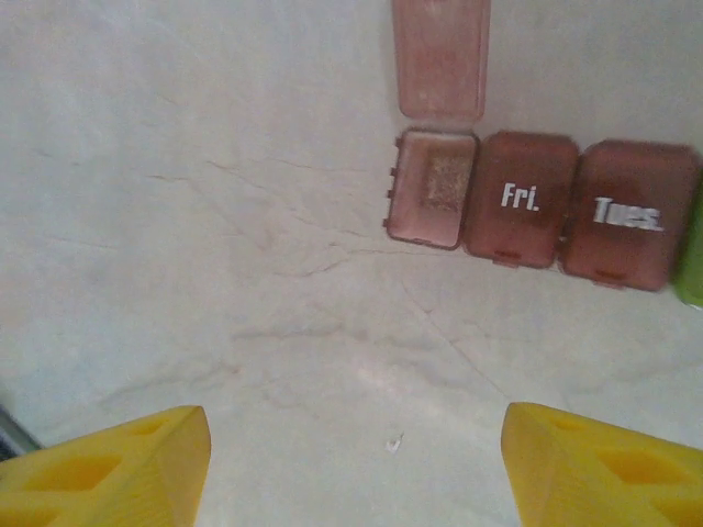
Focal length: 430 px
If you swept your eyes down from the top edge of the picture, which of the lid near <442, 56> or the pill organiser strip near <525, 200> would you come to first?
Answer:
the lid
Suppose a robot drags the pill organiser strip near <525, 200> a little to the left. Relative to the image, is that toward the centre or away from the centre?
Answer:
toward the centre
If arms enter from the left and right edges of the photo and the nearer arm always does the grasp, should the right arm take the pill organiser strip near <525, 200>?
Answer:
yes
